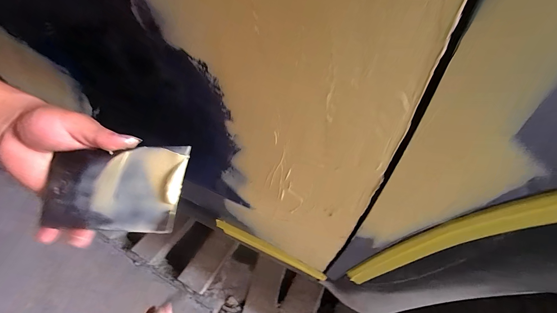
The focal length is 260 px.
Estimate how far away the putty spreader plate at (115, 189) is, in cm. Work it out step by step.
Edge pixels: (45, 184), (181, 190)
Actual size ≈ 12.0 cm
Size in pixels = sqrt((181 - 45)^2 + (190 - 184)^2) = 136 px
Depth = focal length * actual size / size in pixels = 260 * 12.0 / 136 = 22.9 cm
